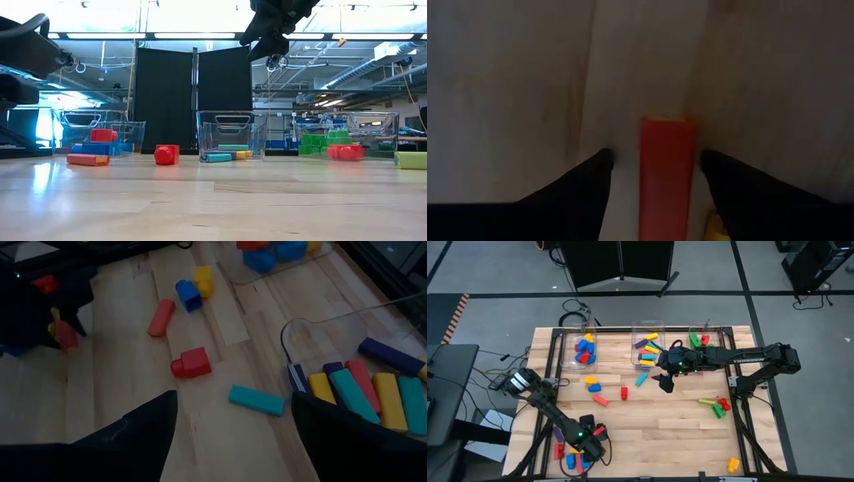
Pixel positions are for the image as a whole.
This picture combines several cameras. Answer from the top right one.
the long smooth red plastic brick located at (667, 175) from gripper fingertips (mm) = 22
